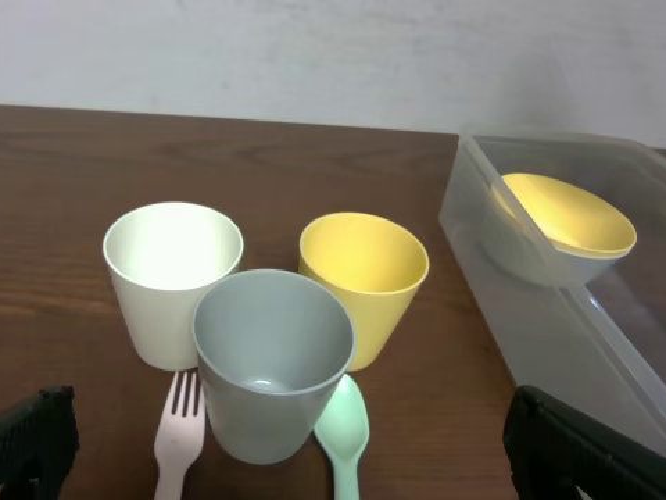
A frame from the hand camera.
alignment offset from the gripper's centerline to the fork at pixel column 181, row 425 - 5.8 centimetres left, 12.6 centimetres down
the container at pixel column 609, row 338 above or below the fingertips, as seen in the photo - above
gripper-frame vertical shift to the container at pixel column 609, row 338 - 6.0 centimetres down
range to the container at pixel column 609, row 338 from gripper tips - 19.9 centimetres
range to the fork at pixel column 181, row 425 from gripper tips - 17.9 centimetres
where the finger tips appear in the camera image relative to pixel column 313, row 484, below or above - above
